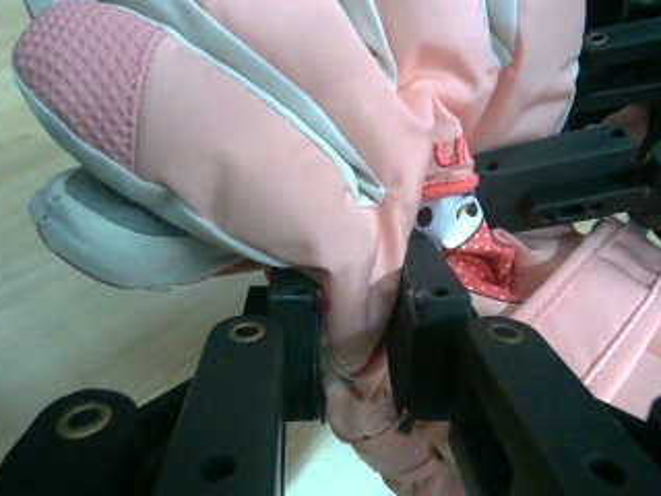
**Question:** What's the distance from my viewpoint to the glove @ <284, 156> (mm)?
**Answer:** About 73 mm from the camera.

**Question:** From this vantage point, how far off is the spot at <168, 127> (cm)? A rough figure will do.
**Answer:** 7 cm, roughly.

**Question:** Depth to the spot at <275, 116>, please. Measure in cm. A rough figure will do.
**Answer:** Approximately 7 cm.

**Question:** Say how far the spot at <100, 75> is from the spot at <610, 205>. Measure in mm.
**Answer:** Around 95 mm.

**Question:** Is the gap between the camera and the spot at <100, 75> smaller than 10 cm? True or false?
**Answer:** true

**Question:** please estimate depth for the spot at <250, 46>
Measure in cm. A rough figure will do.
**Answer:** It's roughly 7 cm from the lens.

